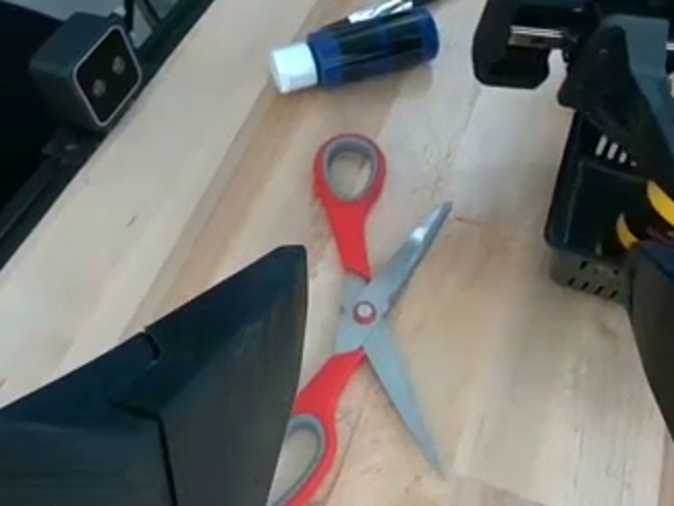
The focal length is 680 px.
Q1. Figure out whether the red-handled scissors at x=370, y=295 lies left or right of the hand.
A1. Relative to the end effector, the red-handled scissors at x=370, y=295 falls on the left.

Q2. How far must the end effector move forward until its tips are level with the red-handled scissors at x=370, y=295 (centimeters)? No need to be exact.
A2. Moving straight along its axis, the tool tip reaches the level of the red-handled scissors at x=370, y=295 after 19 centimeters.

